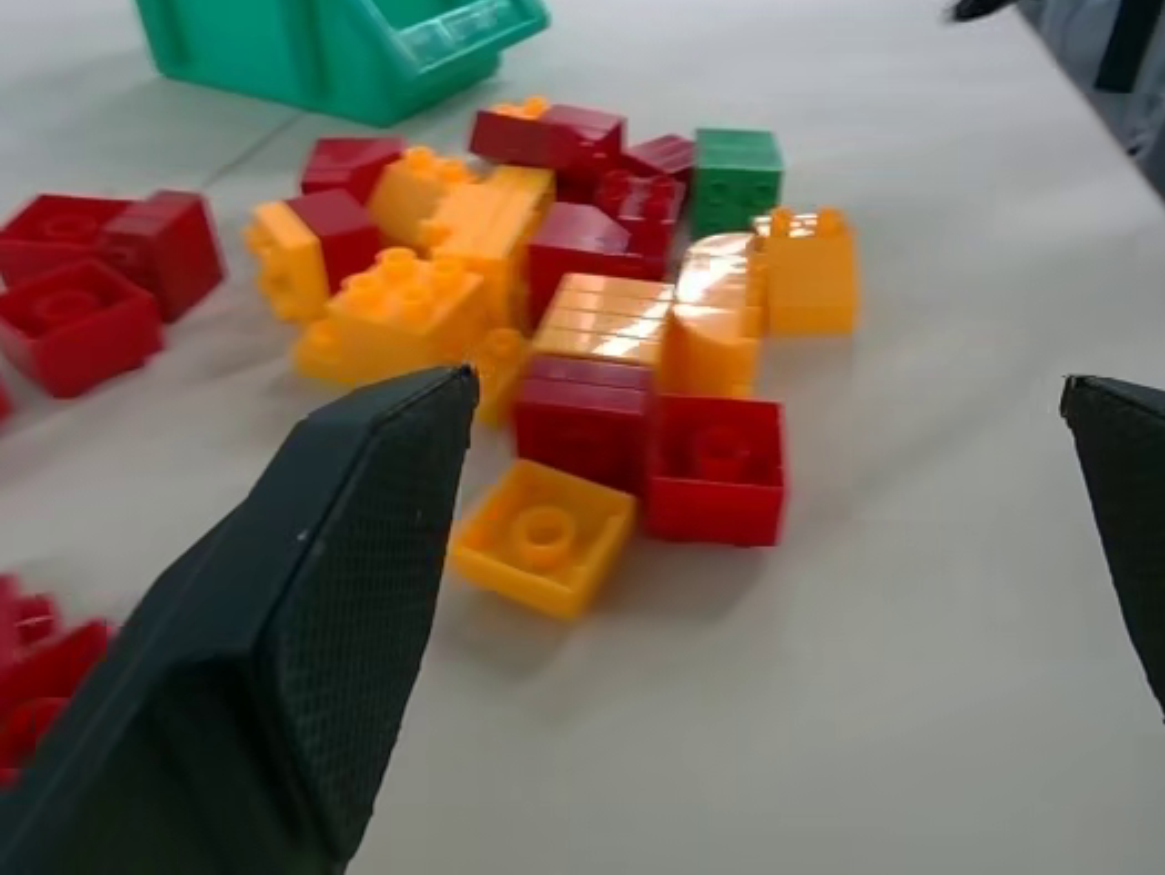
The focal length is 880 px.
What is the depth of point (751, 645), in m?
0.187
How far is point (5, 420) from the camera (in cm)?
22.5
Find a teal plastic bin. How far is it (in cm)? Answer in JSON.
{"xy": [342, 3], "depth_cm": 36.3}
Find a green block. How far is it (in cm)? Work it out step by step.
Position in the image: (737, 163)
Edges: (694, 182), (779, 187)
Span in the image = √((779 − 694)² + (187 − 182)²) = 85 px
Actual span ≈ 3.0 cm
Depth = focal length × actual span ÷ span in the image = 880 × 3.0 ÷ 85 = 31.1 cm
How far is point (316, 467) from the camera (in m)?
0.070
